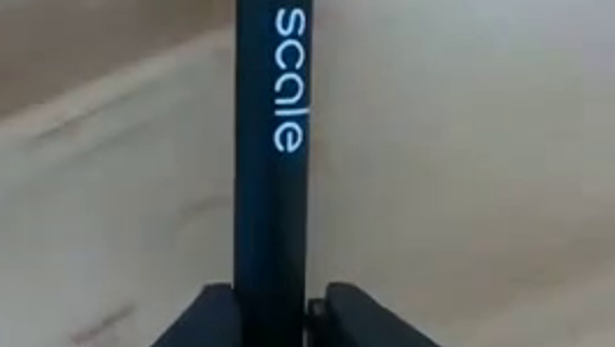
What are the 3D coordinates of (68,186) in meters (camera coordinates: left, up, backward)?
(0.038, -0.002, -0.116)

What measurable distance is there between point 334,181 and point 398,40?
2.4cm

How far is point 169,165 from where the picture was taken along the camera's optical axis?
117 millimetres

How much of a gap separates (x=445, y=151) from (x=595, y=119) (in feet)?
0.08

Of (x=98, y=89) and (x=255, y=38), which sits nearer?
(x=255, y=38)

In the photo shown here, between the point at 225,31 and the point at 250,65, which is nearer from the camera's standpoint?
the point at 250,65

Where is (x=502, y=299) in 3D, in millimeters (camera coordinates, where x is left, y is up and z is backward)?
(-32, -21, -128)

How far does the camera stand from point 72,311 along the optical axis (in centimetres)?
12.1

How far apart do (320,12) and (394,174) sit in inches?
1.10

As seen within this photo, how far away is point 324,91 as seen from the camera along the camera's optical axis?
0.383ft

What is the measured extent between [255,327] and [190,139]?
0.03 m

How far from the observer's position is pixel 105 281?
0.12 m

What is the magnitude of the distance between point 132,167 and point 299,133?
0.03m

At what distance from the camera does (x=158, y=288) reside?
121 millimetres

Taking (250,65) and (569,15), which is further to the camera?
(569,15)

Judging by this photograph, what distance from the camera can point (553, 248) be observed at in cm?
12.7

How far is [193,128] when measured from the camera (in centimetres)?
11.6

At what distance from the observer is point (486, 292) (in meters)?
0.13

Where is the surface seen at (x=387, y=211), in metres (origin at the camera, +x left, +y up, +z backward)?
(-0.012, -0.006, -0.122)

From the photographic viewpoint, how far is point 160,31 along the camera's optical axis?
11.2 cm
